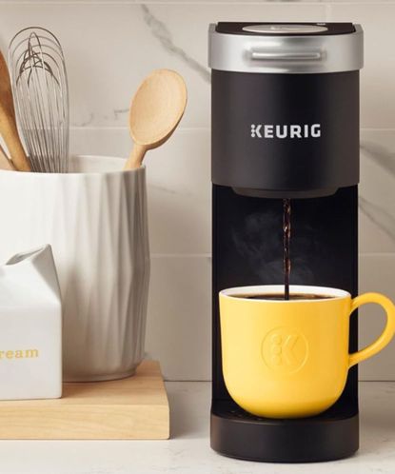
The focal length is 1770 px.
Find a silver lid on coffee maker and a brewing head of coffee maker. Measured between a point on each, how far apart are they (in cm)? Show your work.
Silver lid on coffee maker: pixel (285, 48), depth ≈ 120.2 cm
Brewing head of coffee maker: pixel (285, 107), depth ≈ 120.4 cm
Gap in the image plane ≈ 4.0 cm
Depth gap = 120.4 − 120.2 = 0.2 cm
Straight-line distance = √(gap in the image plane² + depth gap²) = √(4.0² + 0.2²) = 4.0 cm
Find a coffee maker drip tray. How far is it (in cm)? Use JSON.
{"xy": [284, 434], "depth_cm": 123.5}
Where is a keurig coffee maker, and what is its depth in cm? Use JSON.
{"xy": [251, 187], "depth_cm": 121.5}
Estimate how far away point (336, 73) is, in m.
1.210
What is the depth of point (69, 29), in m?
1.486
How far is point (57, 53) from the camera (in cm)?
147.5
